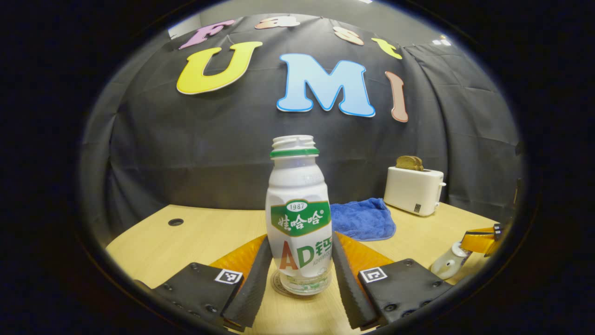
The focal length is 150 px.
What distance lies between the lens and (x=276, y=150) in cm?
10.3

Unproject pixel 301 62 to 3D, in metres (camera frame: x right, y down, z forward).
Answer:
(0.015, -0.413, 0.376)

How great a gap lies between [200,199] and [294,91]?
50.7 cm

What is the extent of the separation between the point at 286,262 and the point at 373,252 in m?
0.07

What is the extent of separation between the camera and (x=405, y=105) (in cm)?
50.4

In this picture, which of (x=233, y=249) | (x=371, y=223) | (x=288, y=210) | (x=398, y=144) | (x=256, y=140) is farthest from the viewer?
(x=398, y=144)

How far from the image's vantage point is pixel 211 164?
1.299 feet

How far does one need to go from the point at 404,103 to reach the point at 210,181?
35.04 inches

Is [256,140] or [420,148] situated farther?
[420,148]

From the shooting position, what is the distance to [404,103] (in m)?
0.50

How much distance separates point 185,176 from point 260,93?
0.39 metres

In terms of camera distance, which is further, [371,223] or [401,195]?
[401,195]

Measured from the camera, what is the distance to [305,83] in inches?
15.55

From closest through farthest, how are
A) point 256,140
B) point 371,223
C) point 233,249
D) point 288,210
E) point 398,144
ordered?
point 288,210, point 233,249, point 371,223, point 256,140, point 398,144

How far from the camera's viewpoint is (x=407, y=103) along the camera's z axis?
1.666ft

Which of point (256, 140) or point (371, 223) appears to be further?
point (256, 140)

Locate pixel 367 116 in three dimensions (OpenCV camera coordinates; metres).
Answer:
(0.253, -0.214, 0.452)

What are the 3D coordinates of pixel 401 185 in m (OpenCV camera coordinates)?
(0.360, 0.065, 0.411)

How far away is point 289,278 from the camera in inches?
3.97

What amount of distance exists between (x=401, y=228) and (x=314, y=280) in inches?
13.35

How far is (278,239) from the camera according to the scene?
0.10 m

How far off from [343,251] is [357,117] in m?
0.48

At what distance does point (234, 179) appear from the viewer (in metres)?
0.42
